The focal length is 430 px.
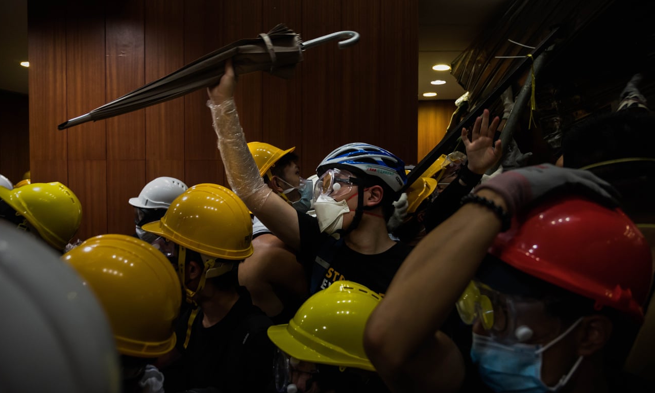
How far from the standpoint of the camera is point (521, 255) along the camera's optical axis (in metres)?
0.92

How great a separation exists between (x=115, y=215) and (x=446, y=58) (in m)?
5.46

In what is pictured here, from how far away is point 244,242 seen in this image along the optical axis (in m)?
2.19

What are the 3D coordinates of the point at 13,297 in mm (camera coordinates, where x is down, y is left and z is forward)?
(119, 369, 504)

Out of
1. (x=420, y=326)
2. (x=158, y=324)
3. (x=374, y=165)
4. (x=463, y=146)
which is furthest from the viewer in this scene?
(x=463, y=146)

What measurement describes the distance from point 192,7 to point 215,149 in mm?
1639

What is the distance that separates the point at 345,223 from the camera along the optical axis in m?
2.10

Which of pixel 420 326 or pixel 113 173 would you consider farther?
pixel 113 173

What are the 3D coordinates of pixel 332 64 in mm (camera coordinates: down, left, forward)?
(-1544, -60, 5039)

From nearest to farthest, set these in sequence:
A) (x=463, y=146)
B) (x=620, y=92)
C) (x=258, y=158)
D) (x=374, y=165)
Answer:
(x=374, y=165), (x=620, y=92), (x=258, y=158), (x=463, y=146)

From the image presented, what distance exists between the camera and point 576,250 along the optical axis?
2.93 feet

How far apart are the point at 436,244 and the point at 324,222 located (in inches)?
49.2

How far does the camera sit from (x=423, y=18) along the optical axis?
546 cm

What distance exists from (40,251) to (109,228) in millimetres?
4972

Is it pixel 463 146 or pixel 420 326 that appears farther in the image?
pixel 463 146

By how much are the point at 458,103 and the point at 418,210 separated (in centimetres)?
302

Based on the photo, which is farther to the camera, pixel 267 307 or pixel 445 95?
pixel 445 95

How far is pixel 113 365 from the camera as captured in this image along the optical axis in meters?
0.59

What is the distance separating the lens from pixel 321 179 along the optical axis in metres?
2.29

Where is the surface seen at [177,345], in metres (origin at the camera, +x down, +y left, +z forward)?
(0.72, 0.73, 2.09)

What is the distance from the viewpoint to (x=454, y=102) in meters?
10.3

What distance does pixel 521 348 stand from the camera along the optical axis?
98 cm

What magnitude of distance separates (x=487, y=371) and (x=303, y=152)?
415 cm
